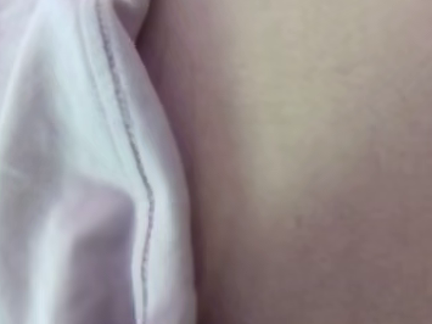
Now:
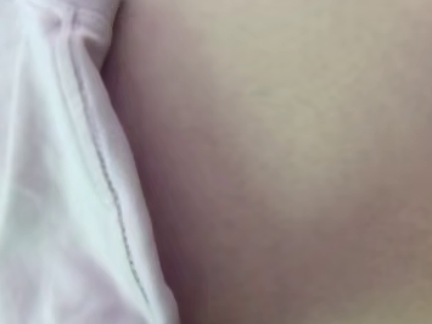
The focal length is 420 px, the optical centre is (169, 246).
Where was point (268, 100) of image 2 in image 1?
[347, 78]
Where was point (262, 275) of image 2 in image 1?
[334, 282]
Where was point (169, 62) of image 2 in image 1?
[227, 27]
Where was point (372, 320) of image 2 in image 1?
out of view
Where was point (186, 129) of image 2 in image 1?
[249, 106]
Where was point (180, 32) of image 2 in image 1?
out of view
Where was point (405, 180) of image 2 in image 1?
out of view
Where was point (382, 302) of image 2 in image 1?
out of view
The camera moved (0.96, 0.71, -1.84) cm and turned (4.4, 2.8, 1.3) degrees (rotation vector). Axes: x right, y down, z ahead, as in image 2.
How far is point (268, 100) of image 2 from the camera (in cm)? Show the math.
Same point in image 1: (347, 78)
Lens distortion: too large to triangulate
Estimated depth ~ 11.3 cm
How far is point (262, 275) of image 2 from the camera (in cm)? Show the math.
Same point in image 1: (334, 282)
Lens distortion: too large to triangulate
Estimated depth ~ 11.6 cm
